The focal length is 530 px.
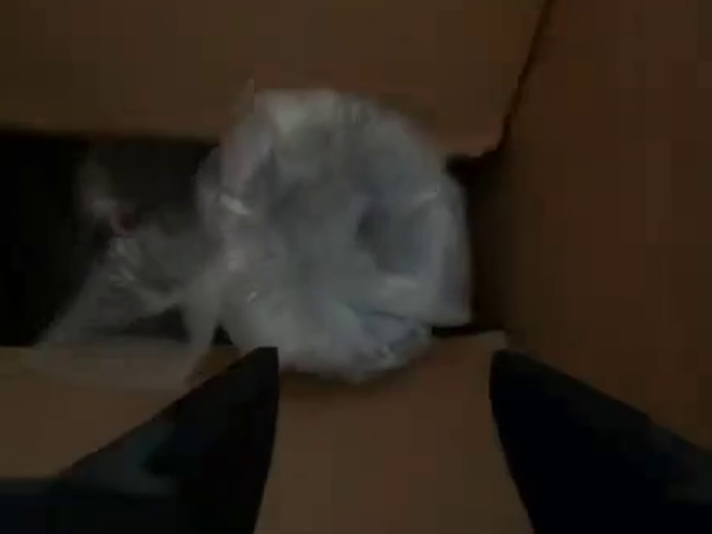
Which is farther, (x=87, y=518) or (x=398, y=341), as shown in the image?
(x=398, y=341)

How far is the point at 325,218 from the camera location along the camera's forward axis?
22.4cm

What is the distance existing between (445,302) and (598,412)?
162 millimetres

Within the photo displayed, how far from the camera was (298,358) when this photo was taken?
0.208 metres

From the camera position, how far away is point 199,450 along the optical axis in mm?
62

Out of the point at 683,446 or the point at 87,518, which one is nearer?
the point at 87,518

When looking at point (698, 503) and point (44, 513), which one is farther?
point (698, 503)

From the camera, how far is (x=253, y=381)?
0.276ft

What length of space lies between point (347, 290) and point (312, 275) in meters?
0.017

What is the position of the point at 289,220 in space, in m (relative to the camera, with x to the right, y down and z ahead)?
(-0.028, -0.019, 0.217)

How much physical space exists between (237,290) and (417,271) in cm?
7.9

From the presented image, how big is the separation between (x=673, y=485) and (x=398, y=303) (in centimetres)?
17.1

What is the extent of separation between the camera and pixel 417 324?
234mm

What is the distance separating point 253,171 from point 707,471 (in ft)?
0.574

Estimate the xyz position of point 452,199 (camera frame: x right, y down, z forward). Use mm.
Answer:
(43, -31, 244)

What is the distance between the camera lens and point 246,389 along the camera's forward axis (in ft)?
0.265

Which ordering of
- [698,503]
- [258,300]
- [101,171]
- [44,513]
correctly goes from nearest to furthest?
[44,513] → [698,503] → [258,300] → [101,171]

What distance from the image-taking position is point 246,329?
20.3 cm

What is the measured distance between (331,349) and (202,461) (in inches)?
6.05

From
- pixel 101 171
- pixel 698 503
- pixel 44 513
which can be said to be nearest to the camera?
pixel 44 513

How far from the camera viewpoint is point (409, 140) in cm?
22.9

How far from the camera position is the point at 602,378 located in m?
0.206

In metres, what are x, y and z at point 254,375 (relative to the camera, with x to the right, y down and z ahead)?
(-0.017, 0.018, 0.086)
